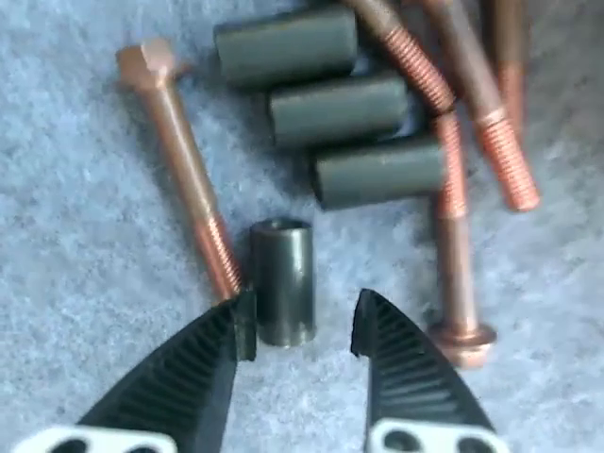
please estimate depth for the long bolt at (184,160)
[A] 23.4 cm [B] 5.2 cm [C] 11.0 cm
[C] 11.0 cm
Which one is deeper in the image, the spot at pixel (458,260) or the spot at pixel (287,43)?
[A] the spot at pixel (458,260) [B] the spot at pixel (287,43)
[A] the spot at pixel (458,260)
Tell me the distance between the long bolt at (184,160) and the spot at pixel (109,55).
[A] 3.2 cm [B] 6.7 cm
[A] 3.2 cm
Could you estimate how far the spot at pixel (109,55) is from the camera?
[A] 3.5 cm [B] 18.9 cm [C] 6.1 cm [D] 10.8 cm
[D] 10.8 cm
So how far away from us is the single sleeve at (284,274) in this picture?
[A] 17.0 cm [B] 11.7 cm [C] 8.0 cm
[B] 11.7 cm
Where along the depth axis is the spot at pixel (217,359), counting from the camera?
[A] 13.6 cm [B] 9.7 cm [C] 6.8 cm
[B] 9.7 cm
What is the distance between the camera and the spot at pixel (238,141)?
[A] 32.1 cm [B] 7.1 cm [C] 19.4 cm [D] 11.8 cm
[D] 11.8 cm
